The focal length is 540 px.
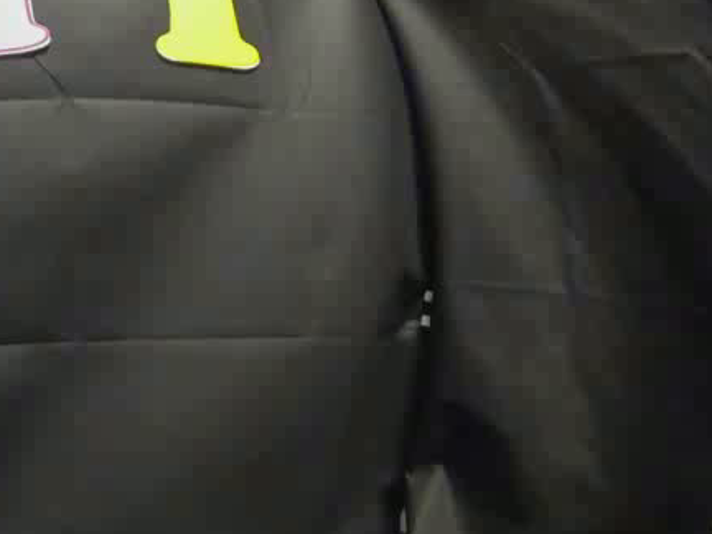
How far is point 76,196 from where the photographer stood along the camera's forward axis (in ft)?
2.117

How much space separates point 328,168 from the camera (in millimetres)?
871

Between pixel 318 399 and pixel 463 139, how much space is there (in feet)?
1.824

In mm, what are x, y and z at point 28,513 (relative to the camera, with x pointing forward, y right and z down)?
(550, -421, 378)

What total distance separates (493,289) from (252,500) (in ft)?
1.770

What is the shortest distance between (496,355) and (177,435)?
1.715 feet

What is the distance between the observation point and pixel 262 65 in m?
0.837

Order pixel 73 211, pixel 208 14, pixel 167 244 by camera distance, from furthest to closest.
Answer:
pixel 208 14 → pixel 167 244 → pixel 73 211

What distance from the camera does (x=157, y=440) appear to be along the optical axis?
66.7 centimetres

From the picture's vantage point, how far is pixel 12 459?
549 millimetres

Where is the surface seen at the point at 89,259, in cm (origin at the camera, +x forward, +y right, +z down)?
(64.4, -34.0, -1.9)

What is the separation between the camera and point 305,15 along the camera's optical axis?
0.906 m

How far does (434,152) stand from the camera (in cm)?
94.2

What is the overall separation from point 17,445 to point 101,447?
0.384 ft

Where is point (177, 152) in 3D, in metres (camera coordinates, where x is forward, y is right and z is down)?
(0.733, -0.236, -0.193)

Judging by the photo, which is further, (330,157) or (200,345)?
(330,157)

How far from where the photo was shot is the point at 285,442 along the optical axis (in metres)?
0.780

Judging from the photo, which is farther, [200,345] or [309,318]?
[309,318]

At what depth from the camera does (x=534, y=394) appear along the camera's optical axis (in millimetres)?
808

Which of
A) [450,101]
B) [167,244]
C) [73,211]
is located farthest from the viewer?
[450,101]

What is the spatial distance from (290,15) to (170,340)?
69.2cm

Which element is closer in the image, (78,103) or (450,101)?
(78,103)

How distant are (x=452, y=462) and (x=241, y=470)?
380mm
